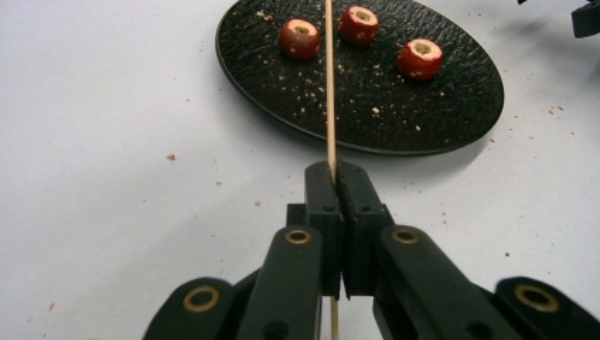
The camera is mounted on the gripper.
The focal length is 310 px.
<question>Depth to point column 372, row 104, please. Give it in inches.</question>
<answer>8.1 inches.</answer>
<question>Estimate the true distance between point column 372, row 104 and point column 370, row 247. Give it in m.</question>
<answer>0.148 metres.</answer>
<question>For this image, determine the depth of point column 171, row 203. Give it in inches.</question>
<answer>6.1 inches.</answer>
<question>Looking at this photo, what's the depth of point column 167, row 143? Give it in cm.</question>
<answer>17.7 centimetres.</answer>
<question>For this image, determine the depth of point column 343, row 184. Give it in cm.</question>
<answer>9.1 centimetres.</answer>
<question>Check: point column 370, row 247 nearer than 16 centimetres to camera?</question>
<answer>Yep.</answer>
